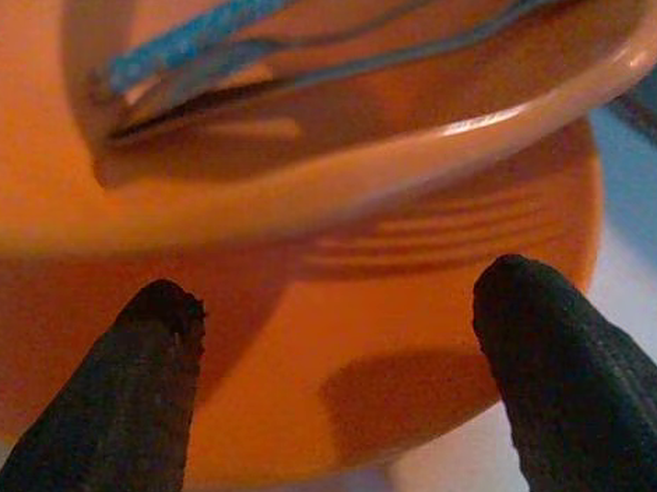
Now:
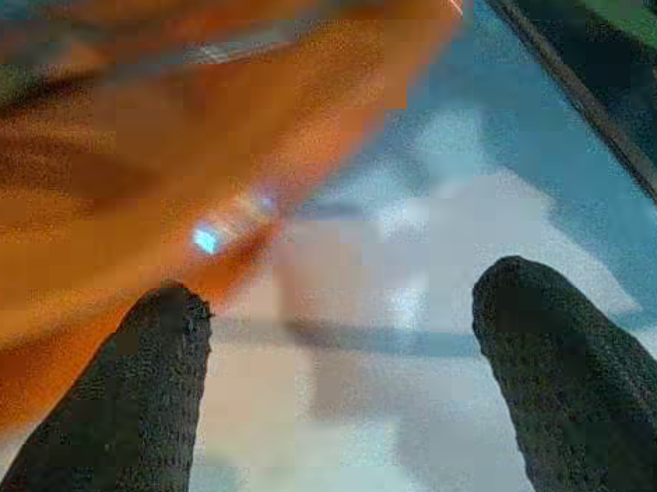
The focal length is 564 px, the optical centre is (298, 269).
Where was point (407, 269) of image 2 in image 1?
out of view
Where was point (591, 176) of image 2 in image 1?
out of view
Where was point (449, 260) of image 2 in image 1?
out of view
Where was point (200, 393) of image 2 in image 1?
on the gripper
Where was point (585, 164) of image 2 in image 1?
out of view
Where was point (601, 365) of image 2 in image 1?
on the gripper
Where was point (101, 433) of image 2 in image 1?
on the gripper
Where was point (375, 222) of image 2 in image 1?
out of view
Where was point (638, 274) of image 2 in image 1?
out of view
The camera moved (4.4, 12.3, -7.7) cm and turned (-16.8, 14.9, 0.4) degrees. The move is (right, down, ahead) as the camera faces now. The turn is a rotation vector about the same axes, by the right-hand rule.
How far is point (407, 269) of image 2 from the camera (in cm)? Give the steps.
In image 1: out of view, so can't triangulate
Estimated depth ≈ 17.0 cm
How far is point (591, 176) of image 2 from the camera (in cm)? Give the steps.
In image 1: out of view, so can't triangulate
Estimated depth ≈ 18.6 cm
